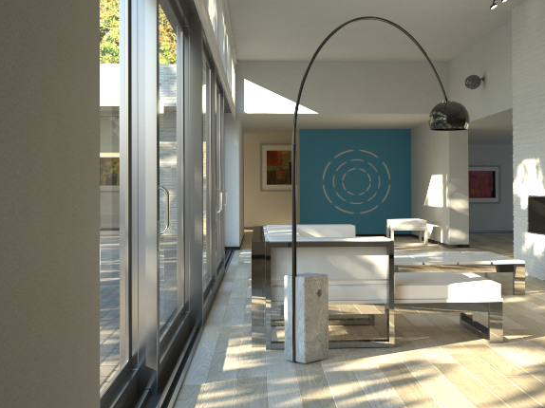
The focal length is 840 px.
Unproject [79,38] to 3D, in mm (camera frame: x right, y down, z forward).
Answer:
(-423, -364, 1859)

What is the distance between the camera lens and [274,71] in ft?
44.5

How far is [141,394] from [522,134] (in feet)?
21.2

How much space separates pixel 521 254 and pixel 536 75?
2.02 meters

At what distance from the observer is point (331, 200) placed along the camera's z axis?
17.1 metres

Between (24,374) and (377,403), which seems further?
(377,403)

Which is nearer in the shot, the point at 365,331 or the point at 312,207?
the point at 365,331

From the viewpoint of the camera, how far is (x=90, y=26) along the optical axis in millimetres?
1984

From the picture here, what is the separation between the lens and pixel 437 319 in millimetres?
6146

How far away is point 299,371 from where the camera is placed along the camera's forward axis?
4439mm

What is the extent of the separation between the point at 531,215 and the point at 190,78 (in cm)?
483

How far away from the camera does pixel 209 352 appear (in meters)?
5.00

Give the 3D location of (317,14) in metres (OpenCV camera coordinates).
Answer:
(0.54, -2.26, 9.97)

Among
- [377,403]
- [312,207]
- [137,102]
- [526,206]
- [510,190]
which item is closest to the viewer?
[377,403]

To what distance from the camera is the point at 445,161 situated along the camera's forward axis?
13.9 meters

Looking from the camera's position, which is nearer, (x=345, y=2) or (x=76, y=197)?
(x=76, y=197)

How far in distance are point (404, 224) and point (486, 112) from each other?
3.31m

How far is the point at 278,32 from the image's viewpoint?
1114cm

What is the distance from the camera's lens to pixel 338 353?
16.1 ft

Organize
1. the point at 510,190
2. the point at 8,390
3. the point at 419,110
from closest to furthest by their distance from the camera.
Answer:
the point at 8,390
the point at 419,110
the point at 510,190

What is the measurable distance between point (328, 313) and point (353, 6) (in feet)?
17.4

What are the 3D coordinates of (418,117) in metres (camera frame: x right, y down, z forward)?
(2.50, -1.49, 14.28)

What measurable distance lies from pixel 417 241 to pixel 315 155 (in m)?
3.33
